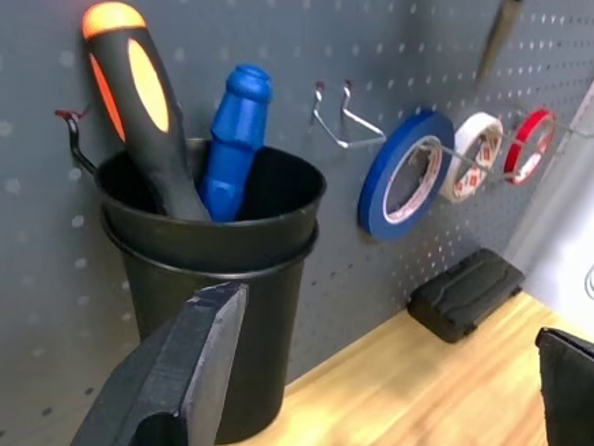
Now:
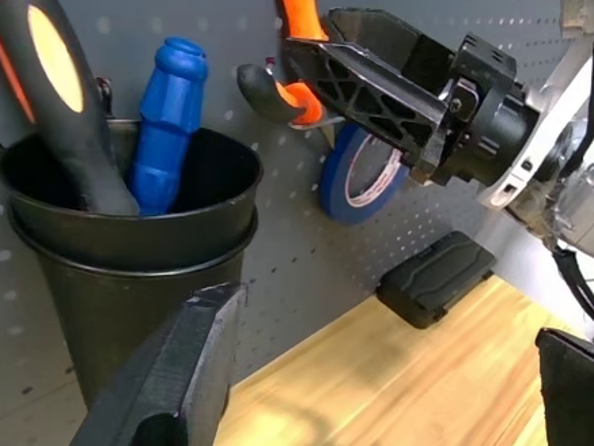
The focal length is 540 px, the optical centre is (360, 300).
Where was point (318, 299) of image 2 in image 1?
[353, 313]
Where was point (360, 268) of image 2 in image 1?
[393, 283]
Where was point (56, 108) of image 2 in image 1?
[145, 128]
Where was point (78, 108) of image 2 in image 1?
[164, 128]
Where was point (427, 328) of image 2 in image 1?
[457, 343]
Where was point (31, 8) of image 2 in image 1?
[131, 42]
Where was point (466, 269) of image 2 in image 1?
[495, 286]
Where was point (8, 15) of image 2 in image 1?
[111, 48]
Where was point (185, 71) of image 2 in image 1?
[253, 94]
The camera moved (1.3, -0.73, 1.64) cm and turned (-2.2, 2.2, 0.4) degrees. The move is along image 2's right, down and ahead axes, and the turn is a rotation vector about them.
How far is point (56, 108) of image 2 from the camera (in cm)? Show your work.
Match in image 1: (145, 128)
Lens distortion: small
Corrected for the turn = (145, 128) rotated by (2.2, -2.2, -0.4) degrees = (116, 103)
Disparity in x = 116 - 56 = 60 px
Pixels from centre = 116 - 360 = -244 px
Depth = (focal length · move right - pixels from centre · move ahead) / disparity = (540 · 1.3 - (-244) · 1.64) / 60 = (702 - (-400.16)) / 60 = 1102.16 / 60 = 18.4 cm
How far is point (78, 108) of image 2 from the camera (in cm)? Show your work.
Match in image 1: (164, 128)
Lens distortion: small
Corrected for the turn = (164, 128) rotated by (2.2, -2.2, -0.4) degrees = (136, 104)
Disparity in x = 136 - 78 = 58 px
Pixels from centre = 136 - 360 = -224 px
Depth = (focal length · move right - pixels from centre · move ahead) / disparity = (540 · 1.3 - (-224) · 1.64) / 58 = (702 - (-367.36)) / 58 = 1069.36 / 58 = 18.4 cm
